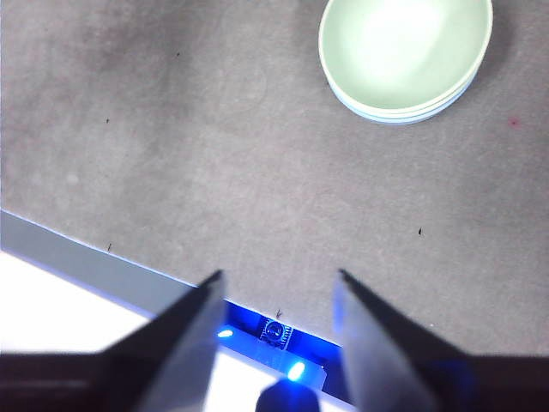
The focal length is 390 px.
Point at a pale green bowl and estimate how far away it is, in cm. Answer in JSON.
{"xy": [395, 56], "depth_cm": 40.1}
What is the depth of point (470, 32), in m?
0.33
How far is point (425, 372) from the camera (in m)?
0.07
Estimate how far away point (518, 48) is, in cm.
37.3
